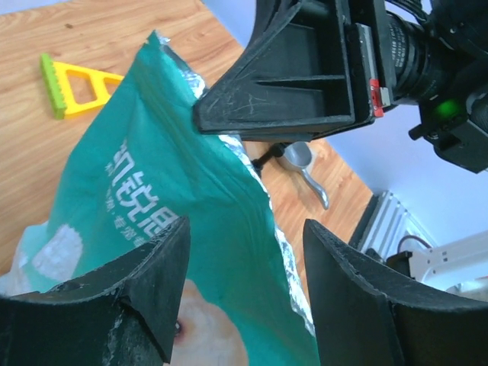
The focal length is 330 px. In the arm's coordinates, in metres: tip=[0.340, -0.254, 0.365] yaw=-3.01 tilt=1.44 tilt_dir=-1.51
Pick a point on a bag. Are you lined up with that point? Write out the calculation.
Bag: pixel (152, 173)
Spot straight below the gripper: (246, 224)
Gap right in the image ≈ -0.041 m
Gap up in the image ≈ 0.026 m
Image right, in the arm's axes = (cos(yaw), sin(yaw)) = (cos(-3.01), sin(-3.01)) = (-0.991, -0.131)
Image up, in the arm's axes = (-sin(yaw), cos(yaw)) = (0.131, -0.991)
Move = gap right * image right + gap up * image up = -0.041 * (-0.991, -0.131) + 0.026 * (0.131, -0.991) = (0.044, -0.020) m
Goal = tip + move = (0.340, -0.254) + (0.044, -0.020) = (0.384, -0.274) m
Length of the move = sqrt(0.044^2 + (-0.020)^2) = 0.048 m
Lined up (within 0.02 m)? 0.048 >= 0.02, so no
